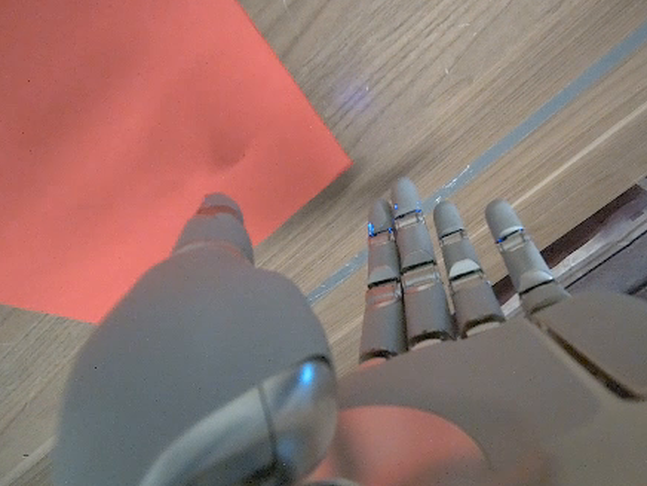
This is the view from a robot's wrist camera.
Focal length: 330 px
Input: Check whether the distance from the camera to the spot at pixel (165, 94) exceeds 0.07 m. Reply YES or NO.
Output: YES
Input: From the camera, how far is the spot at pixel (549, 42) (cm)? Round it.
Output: ~20 cm
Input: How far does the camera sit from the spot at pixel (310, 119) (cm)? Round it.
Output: ~19 cm
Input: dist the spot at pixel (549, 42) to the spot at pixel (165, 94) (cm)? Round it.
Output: ~23 cm
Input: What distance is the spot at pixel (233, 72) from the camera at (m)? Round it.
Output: ~0.16 m
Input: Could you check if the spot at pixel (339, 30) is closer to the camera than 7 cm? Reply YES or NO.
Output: NO
